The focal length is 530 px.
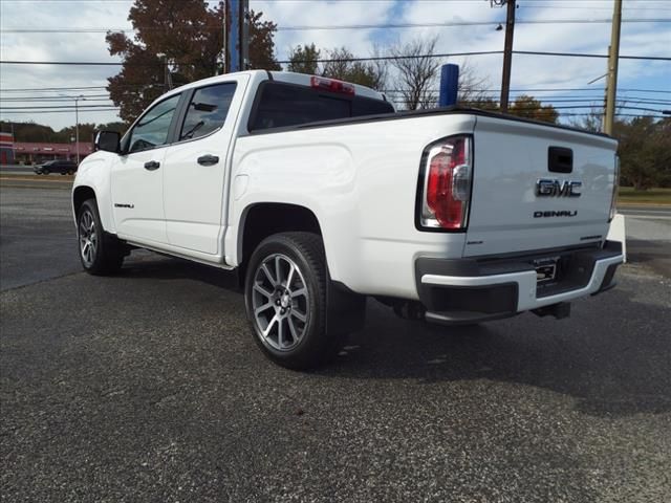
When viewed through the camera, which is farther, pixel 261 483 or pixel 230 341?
pixel 230 341

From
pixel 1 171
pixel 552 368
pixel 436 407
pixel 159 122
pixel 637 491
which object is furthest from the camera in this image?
pixel 1 171

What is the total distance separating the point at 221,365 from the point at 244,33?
1262 centimetres

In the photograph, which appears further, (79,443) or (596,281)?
(596,281)

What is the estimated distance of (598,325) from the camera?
4.82 m

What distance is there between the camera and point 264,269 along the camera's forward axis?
3.62 meters

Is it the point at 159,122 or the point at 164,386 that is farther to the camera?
the point at 159,122

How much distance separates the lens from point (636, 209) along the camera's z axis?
25547mm

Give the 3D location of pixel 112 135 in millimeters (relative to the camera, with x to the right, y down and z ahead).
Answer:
(-2275, -1183, 5438)

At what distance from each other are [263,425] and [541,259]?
6.11ft

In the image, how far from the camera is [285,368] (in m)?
3.53

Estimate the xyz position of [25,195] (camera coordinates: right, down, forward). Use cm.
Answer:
(-1280, -232, 2200)

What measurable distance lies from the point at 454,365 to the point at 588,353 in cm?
113

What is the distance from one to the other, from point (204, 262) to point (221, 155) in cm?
93

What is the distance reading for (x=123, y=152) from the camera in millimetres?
5469

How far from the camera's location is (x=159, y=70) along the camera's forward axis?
37.3 meters

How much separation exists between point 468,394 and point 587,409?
0.67 metres

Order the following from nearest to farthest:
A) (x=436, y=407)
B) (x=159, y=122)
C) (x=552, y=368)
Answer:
1. (x=436, y=407)
2. (x=552, y=368)
3. (x=159, y=122)

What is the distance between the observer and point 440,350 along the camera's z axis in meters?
4.00

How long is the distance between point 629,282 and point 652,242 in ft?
16.8

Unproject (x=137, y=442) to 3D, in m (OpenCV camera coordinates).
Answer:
(-0.97, 0.93, 2.60)

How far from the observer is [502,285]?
2.65 m

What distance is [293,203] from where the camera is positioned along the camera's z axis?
10.8ft
